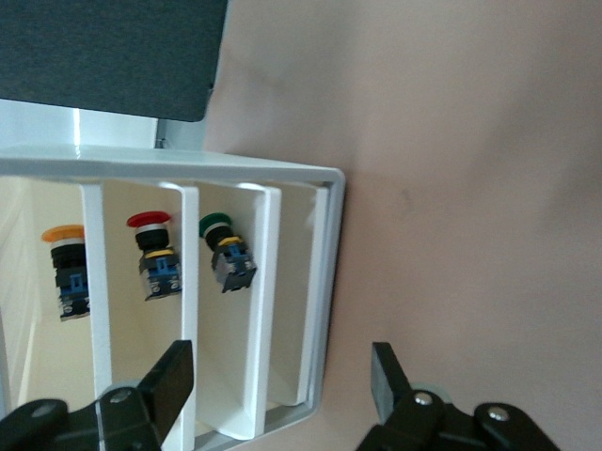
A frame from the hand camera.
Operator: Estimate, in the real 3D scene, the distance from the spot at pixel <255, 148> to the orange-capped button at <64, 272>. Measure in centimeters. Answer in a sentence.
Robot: In the real scene, the spot at pixel <255, 148> and the orange-capped button at <64, 272> are separated by 31.1 centimetres, point to point.
